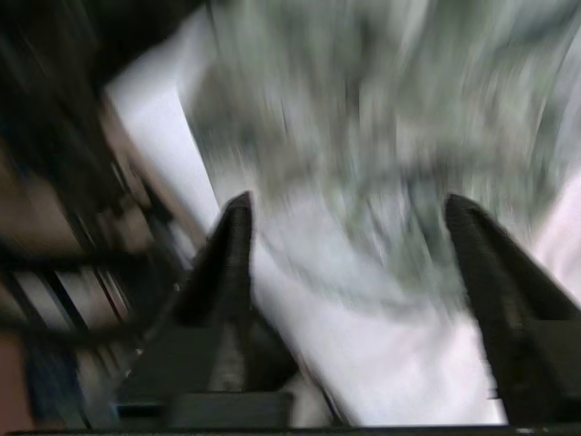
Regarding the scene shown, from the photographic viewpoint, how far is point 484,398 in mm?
436

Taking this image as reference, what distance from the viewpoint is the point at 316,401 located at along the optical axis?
1.769ft

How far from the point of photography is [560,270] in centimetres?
42.6

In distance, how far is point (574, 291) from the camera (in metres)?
0.421
